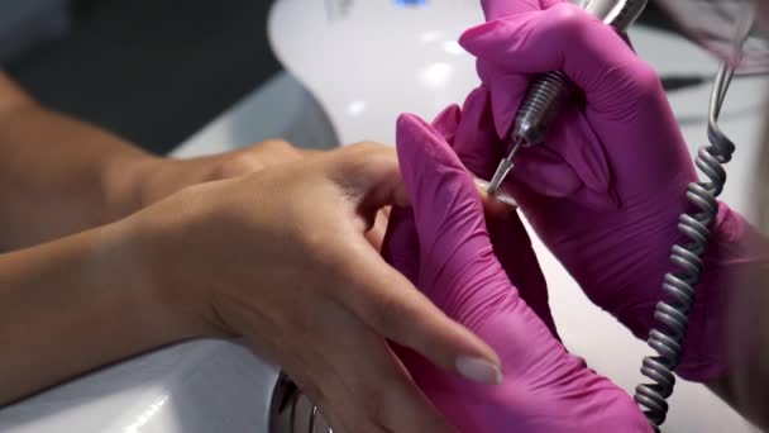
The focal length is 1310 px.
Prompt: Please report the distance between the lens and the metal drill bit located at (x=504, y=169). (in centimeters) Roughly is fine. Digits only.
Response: 40

